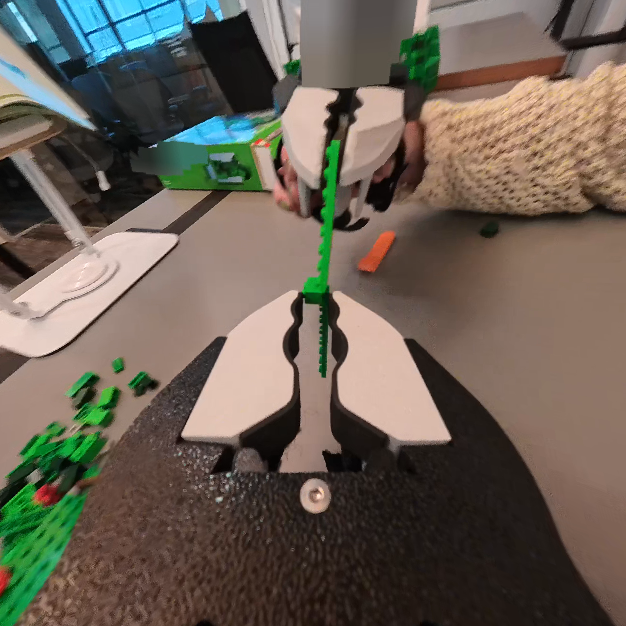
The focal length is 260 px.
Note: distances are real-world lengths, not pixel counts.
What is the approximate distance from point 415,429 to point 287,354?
1.74 inches

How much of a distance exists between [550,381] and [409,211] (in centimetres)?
24.1

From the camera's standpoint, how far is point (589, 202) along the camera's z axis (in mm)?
242

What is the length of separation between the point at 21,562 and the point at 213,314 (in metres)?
0.193

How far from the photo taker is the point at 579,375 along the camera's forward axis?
169 mm

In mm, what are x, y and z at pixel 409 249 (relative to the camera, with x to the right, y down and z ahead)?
(104, -68, 284)

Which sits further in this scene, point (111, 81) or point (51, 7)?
point (51, 7)

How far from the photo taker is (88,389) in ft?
0.736

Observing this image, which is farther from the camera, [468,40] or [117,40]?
[117,40]

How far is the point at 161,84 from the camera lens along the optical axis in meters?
3.008

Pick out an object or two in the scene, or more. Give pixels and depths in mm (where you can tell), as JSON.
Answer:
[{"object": "grey table", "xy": [474, 338], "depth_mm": 199}, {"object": "long green lego plate", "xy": [327, 216], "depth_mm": 123}, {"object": "green box", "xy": [216, 162]}, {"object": "small green brick", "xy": [315, 288], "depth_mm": 141}]

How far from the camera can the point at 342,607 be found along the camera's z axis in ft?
0.124

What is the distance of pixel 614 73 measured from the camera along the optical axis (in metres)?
0.197

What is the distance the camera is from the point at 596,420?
5.95 inches

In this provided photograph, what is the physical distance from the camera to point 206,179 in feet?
1.613

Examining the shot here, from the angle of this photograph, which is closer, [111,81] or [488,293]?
[488,293]

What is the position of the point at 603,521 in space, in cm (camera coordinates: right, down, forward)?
(13.7, 9.9, 12.4)

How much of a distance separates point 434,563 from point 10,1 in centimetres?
698.6
